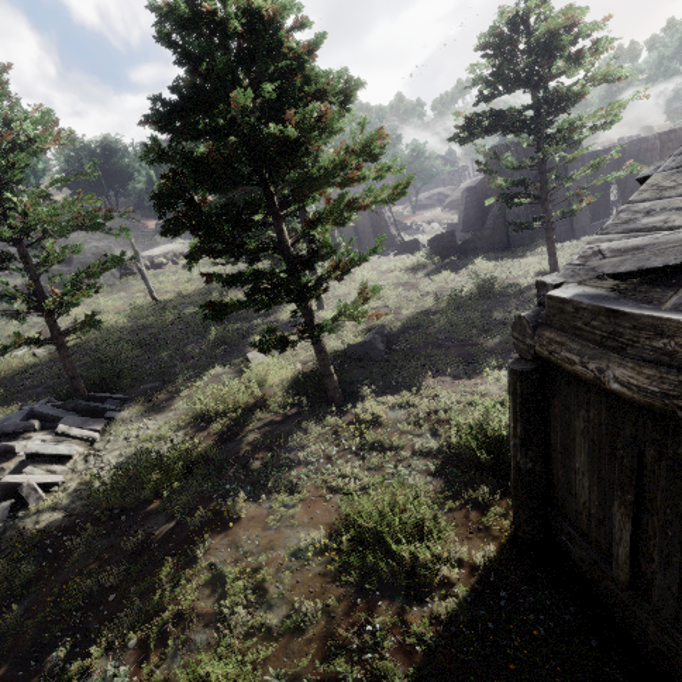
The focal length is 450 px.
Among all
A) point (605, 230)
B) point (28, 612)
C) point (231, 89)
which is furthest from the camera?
point (231, 89)

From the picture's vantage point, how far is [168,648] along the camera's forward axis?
5609 millimetres

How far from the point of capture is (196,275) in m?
36.4

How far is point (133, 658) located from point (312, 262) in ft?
23.5

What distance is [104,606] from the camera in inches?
262

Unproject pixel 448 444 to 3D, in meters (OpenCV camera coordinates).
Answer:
(2.02, 1.97, 8.49)

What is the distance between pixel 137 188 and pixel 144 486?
71045 mm

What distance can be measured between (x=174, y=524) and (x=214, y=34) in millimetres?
9281

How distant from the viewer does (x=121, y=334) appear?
22.0m

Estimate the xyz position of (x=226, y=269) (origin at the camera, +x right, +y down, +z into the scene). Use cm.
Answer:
(-948, -574, 3702)

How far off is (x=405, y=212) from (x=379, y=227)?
26.8 metres

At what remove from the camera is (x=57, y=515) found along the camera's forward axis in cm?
914

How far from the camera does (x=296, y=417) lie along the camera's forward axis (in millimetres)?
10875

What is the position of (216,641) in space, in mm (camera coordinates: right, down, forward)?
(-1640, 3946, 5629)

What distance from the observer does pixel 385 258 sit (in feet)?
99.2

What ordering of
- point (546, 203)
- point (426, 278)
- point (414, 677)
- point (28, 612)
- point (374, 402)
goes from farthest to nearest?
1. point (426, 278)
2. point (546, 203)
3. point (374, 402)
4. point (28, 612)
5. point (414, 677)

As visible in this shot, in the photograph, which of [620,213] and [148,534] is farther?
[148,534]

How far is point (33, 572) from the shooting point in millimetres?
7609

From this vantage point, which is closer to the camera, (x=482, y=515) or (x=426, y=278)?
(x=482, y=515)

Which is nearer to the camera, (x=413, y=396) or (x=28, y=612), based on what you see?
(x=28, y=612)

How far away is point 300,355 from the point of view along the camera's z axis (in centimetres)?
1527

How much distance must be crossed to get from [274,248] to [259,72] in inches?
135

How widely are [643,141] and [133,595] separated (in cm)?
3678
